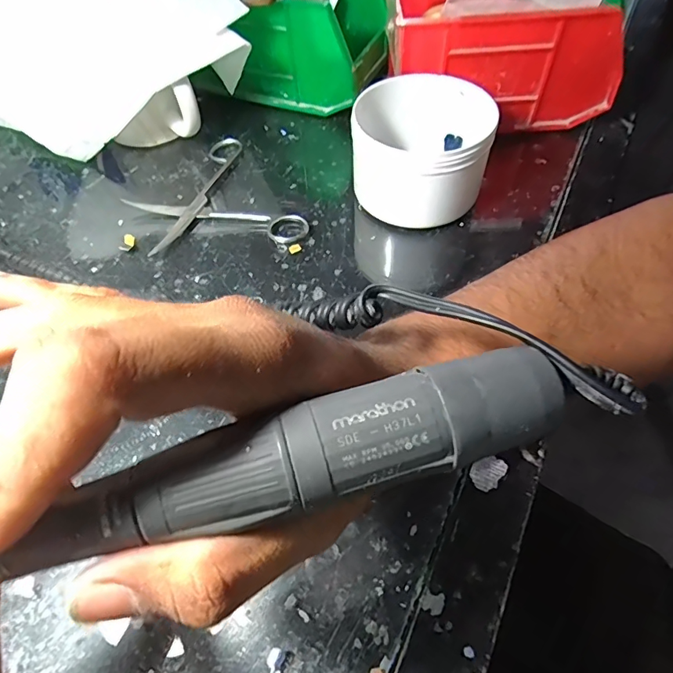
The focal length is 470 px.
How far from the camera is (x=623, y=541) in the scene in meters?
0.442

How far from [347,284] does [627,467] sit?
3.082 ft

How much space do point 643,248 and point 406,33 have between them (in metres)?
0.212

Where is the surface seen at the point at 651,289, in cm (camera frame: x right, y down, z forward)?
(14.7, -2.2, 21.8)

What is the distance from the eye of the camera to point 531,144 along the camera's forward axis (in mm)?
370

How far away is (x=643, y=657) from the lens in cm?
38.6

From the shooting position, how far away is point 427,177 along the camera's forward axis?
28.8cm

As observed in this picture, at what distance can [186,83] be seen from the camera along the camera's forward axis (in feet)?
1.109

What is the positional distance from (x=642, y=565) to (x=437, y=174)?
1.321 feet

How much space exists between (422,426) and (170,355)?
6.2cm

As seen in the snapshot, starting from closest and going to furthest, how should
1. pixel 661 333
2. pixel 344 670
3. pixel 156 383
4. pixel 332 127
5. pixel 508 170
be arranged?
pixel 156 383
pixel 344 670
pixel 661 333
pixel 508 170
pixel 332 127

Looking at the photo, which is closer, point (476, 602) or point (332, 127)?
point (476, 602)

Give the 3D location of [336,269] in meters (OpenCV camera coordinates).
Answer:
(0.000, -0.045, 0.310)

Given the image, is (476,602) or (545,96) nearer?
(476,602)

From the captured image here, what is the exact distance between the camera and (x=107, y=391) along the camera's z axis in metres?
0.090

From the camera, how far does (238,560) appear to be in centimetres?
11.0

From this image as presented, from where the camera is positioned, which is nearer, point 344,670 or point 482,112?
point 344,670

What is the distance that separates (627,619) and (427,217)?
38.5 cm

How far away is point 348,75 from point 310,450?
0.348 meters

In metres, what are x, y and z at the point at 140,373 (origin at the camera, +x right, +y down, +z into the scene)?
(-0.039, 0.008, 0.094)

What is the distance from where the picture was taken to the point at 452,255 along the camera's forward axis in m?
0.307

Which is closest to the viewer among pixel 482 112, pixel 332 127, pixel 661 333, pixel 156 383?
pixel 156 383

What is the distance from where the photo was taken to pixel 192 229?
335 mm
